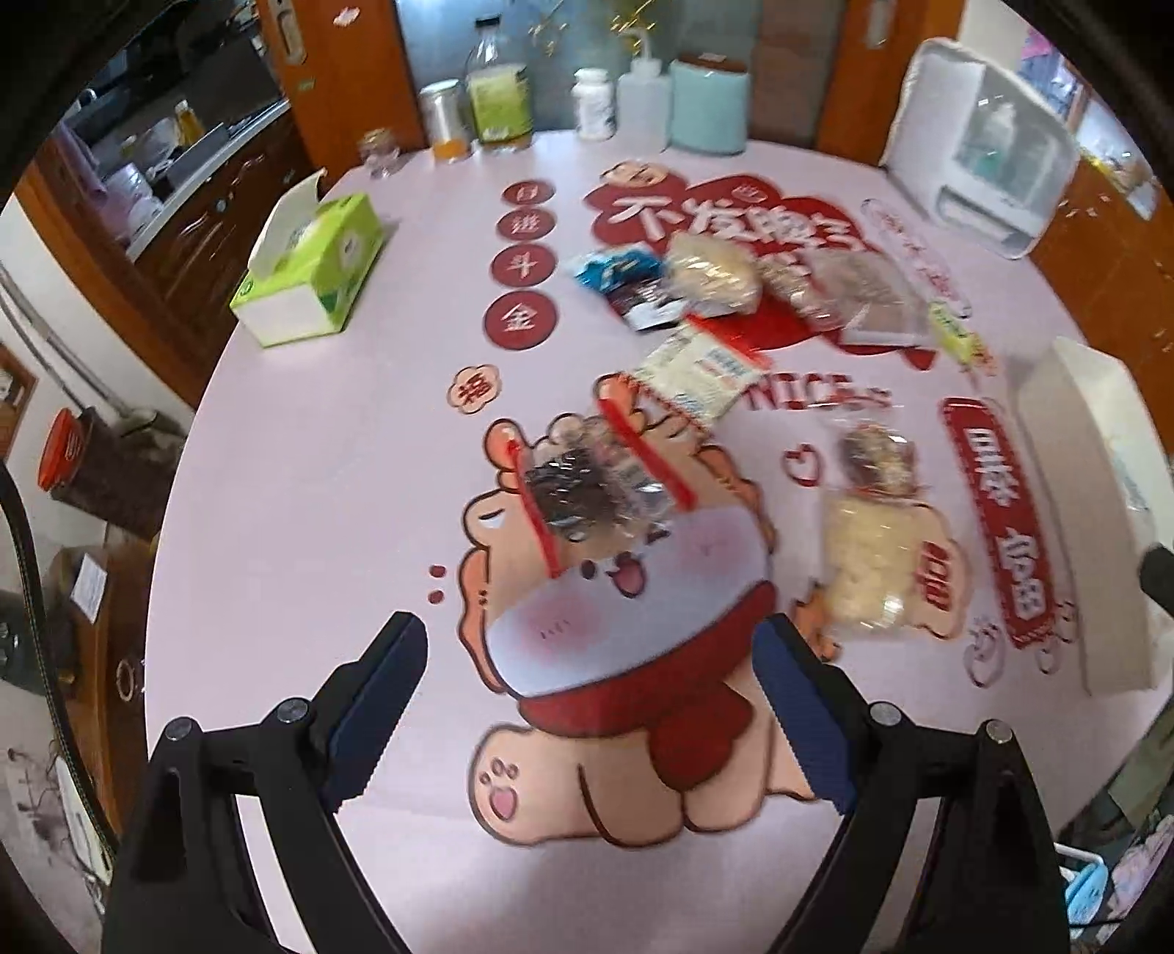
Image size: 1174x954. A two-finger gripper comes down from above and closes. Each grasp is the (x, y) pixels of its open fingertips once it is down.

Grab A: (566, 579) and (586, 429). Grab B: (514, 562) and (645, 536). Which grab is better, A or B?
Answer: A

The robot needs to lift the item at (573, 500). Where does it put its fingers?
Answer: [[520, 526], [619, 473]]

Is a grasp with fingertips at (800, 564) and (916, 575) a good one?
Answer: Yes

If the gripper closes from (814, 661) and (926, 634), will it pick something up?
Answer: No

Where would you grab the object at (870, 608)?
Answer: [[797, 561], [918, 577]]

